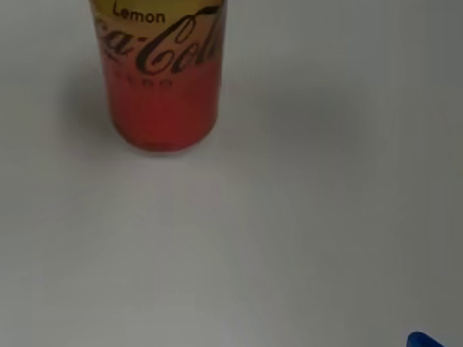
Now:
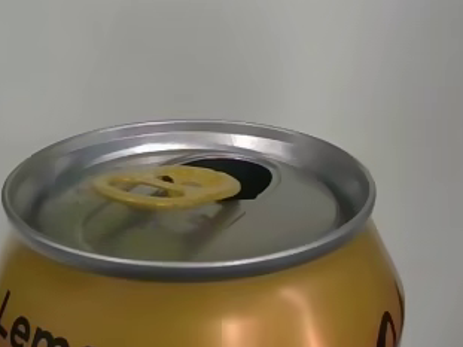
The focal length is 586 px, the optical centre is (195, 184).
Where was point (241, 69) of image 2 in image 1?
hidden
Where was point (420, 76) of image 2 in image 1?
[273, 33]
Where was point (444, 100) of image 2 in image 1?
[301, 45]
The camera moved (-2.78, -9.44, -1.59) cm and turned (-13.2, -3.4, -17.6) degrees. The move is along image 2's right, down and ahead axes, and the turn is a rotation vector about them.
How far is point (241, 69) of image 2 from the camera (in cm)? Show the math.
In image 1: hidden, so can't triangulate
Depth by eye ~ 36.7 cm
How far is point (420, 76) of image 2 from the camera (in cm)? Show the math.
In image 1: (273, 33)
Lens distortion: small
Without the rotation = (273, 33) rotated by (13.2, 3.4, 17.6) degrees = (385, -83)
Disparity in y = -83 - 76 = -159 px
Pixels from centre = -83 - 184 = -267 px
Depth = (focal length * move down - pixels from centre * move ahead) / disparity = (586 * (-9.44) - (-267) * (-1.59)) / (-159) = (-5531.84 - 424.53) / (-159) = -5956.37 / (-159) = 37.5 cm
